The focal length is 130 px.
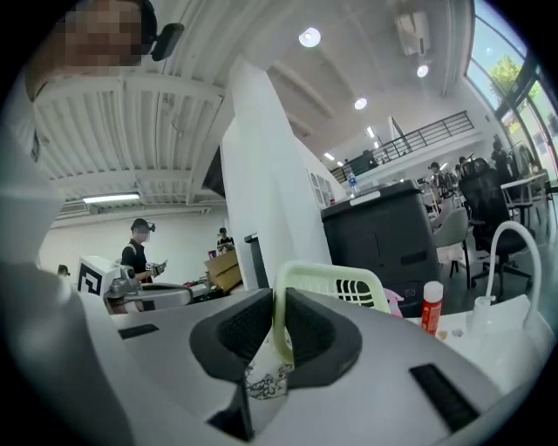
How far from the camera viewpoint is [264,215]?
1.831ft

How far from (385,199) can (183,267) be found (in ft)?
13.003

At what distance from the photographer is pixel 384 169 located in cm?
378.7

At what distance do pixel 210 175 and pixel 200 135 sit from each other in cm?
89.0

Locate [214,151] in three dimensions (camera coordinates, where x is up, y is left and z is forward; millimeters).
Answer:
(1034, 941, 1623)

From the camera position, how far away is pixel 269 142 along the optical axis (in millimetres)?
540

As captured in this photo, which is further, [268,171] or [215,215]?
[215,215]

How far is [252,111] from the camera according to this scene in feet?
1.909

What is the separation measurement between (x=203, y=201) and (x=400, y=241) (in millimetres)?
3745

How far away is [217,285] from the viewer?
1415mm

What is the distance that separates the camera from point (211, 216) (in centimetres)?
370.6

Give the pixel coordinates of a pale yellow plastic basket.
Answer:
(336, 283)

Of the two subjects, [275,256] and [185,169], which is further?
[185,169]

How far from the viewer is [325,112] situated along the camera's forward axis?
152.93 inches

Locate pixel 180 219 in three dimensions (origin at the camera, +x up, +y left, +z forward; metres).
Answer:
(0.105, 2.722, 3.121)

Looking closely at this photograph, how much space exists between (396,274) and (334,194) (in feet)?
8.396

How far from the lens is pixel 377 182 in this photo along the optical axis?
4.026 metres

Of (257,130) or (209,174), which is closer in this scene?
(257,130)
